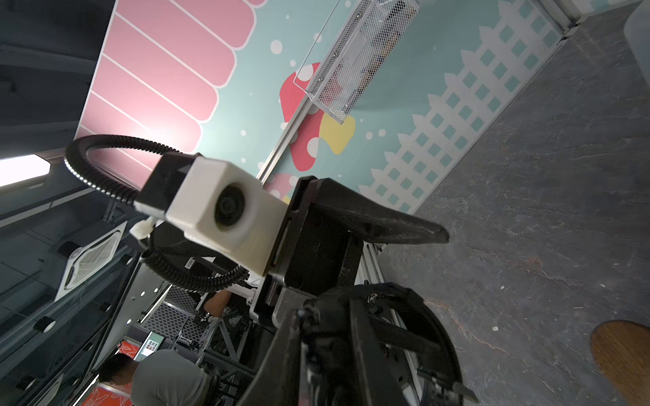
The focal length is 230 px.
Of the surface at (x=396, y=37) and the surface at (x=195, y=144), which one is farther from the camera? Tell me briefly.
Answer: Looks like the surface at (x=195, y=144).
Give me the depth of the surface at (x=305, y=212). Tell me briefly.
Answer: I'd estimate 15.4 cm.
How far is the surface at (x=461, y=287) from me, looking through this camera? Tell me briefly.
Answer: It's roughly 42.1 cm from the lens.
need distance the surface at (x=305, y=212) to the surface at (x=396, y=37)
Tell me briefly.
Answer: Somewhere around 46.5 cm.
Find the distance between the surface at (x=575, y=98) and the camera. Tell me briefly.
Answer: I'd estimate 42.3 cm.
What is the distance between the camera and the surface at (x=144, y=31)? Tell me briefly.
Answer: The camera is 58.6 cm from the surface at (x=144, y=31).
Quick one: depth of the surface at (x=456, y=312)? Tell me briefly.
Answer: It's roughly 40.3 cm from the lens.
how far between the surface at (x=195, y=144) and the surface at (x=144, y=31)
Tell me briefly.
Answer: ~28.1 cm
